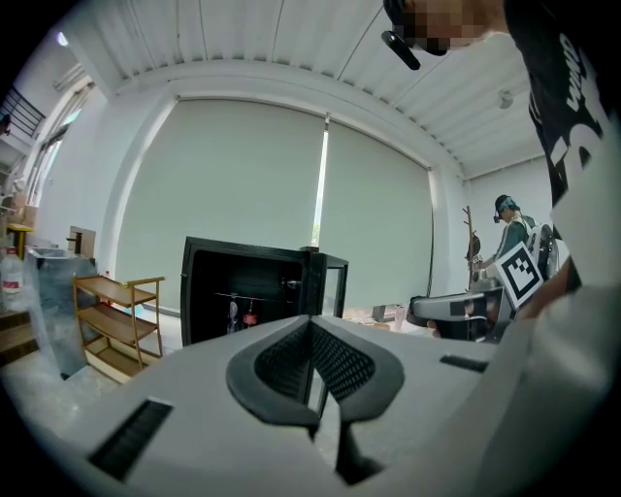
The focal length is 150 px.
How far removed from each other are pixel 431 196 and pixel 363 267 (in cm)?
175.7

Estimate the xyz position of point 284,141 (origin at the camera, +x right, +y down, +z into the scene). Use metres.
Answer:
(-0.250, -1.028, 1.235)

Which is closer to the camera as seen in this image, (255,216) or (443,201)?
(255,216)

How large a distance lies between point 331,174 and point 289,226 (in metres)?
0.68

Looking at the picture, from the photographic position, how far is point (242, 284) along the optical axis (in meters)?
0.67

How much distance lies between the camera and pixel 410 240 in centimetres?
163.4

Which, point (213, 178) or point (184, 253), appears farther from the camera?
point (213, 178)

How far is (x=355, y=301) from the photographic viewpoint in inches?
53.42

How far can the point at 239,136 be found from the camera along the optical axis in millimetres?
1106

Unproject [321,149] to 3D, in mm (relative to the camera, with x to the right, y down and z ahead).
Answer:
(115, -998, 1347)

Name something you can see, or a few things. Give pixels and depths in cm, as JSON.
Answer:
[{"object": "fridge", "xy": [247, 291], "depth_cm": 67.9}, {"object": "bottle", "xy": [249, 314], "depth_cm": 58.4}]

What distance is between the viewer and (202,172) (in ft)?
3.30

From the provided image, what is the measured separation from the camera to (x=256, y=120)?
45.64 inches

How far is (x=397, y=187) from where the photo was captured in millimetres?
1612

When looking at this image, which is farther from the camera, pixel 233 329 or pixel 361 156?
pixel 361 156

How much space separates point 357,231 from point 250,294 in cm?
111.2

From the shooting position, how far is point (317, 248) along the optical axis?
0.40m

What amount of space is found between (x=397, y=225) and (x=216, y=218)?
184.5 cm
